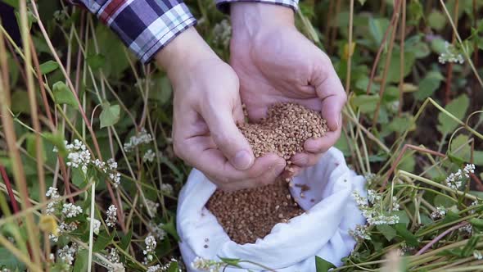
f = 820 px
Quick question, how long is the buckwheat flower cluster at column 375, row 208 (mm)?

approx. 53mm

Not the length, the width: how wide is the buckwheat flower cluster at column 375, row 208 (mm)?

approx. 30mm

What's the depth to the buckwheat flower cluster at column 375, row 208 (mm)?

approx. 807mm

